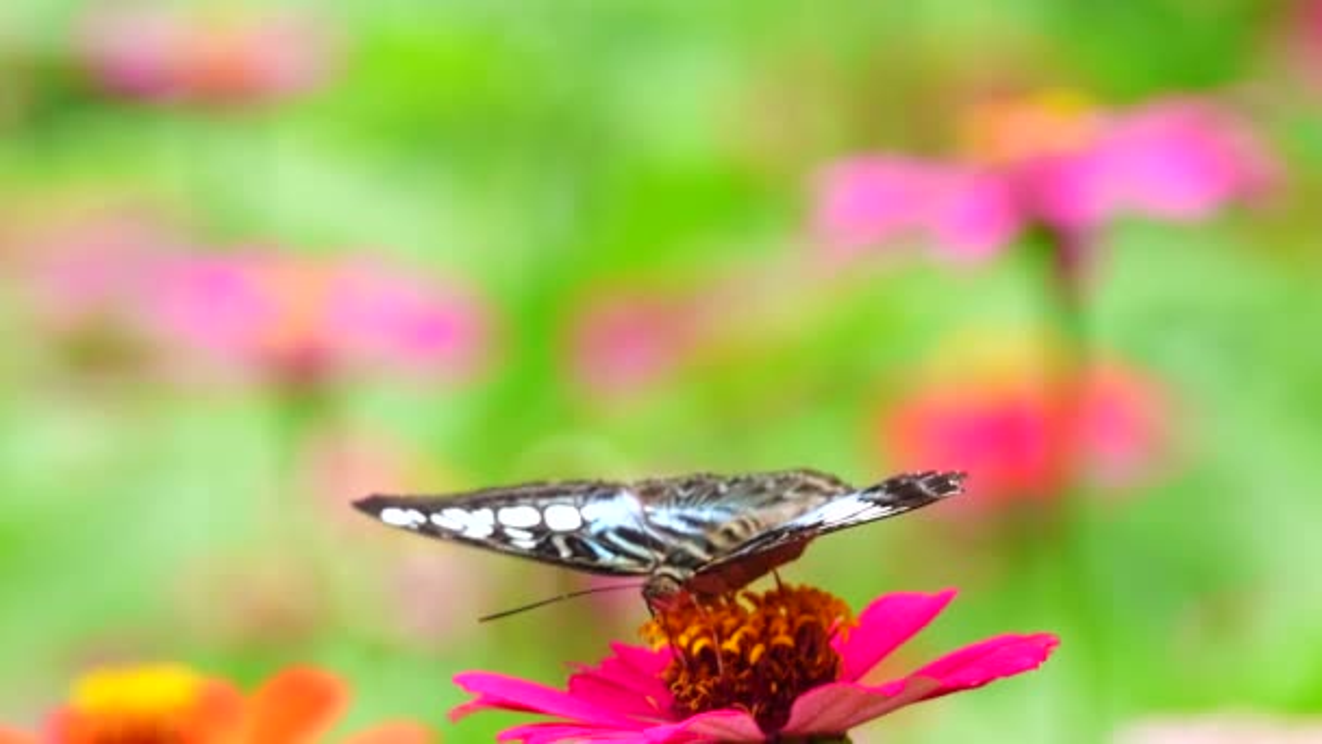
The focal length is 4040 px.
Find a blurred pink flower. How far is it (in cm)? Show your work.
Position in the image: (1044, 175)
Edges: (818, 209), (1262, 149)
Apparent size = sqrt((1262 - 818)^2 + (209 - 149)^2) = 448 px
Physical size: about 7.0 cm
Depth = focal length * physical size / apparent size = 4040 * 7.0 / 448 = 63.1 cm
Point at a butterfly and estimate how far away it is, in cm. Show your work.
Position in the image: (664, 523)
Edges: (359, 510), (959, 492)
Apparent size = sqrt((959 - 359)^2 + (510 - 492)^2) = 600 px
Physical size: about 6.2 cm
Depth = focal length * physical size / apparent size = 4040 * 6.2 / 600 = 41.7 cm
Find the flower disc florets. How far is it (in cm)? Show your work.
Position in the image: (751, 649)
Edges: (666, 668), (853, 623)
Apparent size = sqrt((853 - 666)^2 + (668 - 623)^2) = 192 px
Physical size: about 2.0 cm
Depth = focal length * physical size / apparent size = 4040 * 2.0 / 192 = 42.1 cm
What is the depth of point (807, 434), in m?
0.813
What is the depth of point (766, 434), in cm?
81.4
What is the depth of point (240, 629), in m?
0.725
